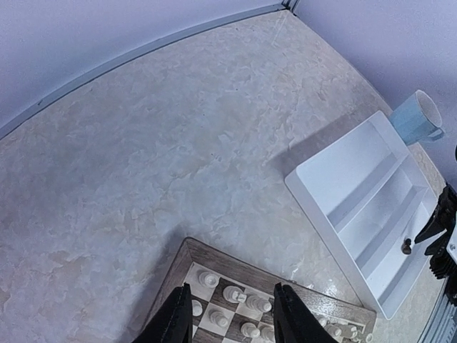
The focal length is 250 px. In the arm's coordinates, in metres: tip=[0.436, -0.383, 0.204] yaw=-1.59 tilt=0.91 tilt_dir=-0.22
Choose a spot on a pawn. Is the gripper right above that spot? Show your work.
Pawn: pixel (250, 330)
Going straight down, the gripper lands at: (190, 285)
Gap right in the image ≈ 0.060 m
Gap up in the image ≈ -0.050 m
Image right, in the arm's axes = (cos(yaw), sin(yaw)) = (cos(-1.59), sin(-1.59)) = (-0.019, -1.000)
Image up, in the arm's axes = (-sin(yaw), cos(yaw)) = (1.000, -0.019)
Move = gap right × image right + gap up × image up = 0.060 × (-0.019, -1.000) + (-0.050) × (1.000, -0.019) = (-0.051, -0.059) m
New position = tip + move = (0.436, -0.383) + (-0.051, -0.059) = (0.385, -0.442) m
Distance to move = √((-0.051)² + (-0.059)²) = 0.078 m
Lined up (within 0.02 m)? 0.078 ≥ 0.02, so no
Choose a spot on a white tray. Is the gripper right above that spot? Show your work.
White tray: pixel (364, 192)
Going straight down, the gripper lands at: (190, 285)
Gap right in the image ≈ 0.274 m
Gap up in the image ≈ 0.126 m
Image right, in the arm's axes = (cos(yaw), sin(yaw)) = (cos(-1.59), sin(-1.59)) = (-0.019, -1.000)
Image up, in the arm's axes = (-sin(yaw), cos(yaw)) = (1.000, -0.019)
Move = gap right × image right + gap up × image up = 0.274 × (-0.019, -1.000) + 0.126 × (1.000, -0.019) = (0.121, -0.276) m
New position = tip + move = (0.436, -0.383) + (0.121, -0.276) = (0.557, -0.659) m
Distance to move = √(0.121² + (-0.276)²) = 0.301 m
Lined up (within 0.02 m)? 0.301 ≥ 0.02, so no
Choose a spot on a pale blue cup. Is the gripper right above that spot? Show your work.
Pale blue cup: pixel (416, 119)
Going straight down, the gripper lands at: (190, 285)
Gap right in the image ≈ 0.371 m
Gap up in the image ≈ 0.235 m
Image right, in the arm's axes = (cos(yaw), sin(yaw)) = (cos(-1.59), sin(-1.59)) = (-0.019, -1.000)
Image up, in the arm's axes = (-sin(yaw), cos(yaw)) = (1.000, -0.019)
Move = gap right × image right + gap up × image up = 0.371 × (-0.019, -1.000) + 0.235 × (1.000, -0.019) = (0.228, -0.375) m
New position = tip + move = (0.436, -0.383) + (0.228, -0.375) = (0.664, -0.758) m
Distance to move = √(0.228² + (-0.375)²) = 0.439 m
Lined up (within 0.02 m)? 0.439 ≥ 0.02, so no
